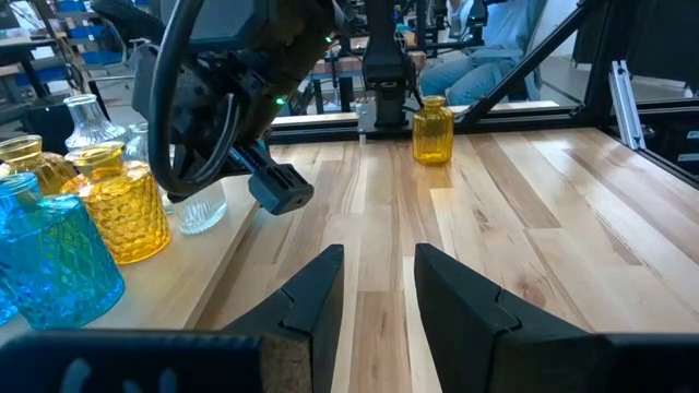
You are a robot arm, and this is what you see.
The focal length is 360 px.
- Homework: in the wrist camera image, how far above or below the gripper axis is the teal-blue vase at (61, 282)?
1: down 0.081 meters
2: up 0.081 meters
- 1
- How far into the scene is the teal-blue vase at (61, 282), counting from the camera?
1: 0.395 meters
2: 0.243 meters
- 2
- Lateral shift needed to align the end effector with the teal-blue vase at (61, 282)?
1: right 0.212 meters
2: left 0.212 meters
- 2
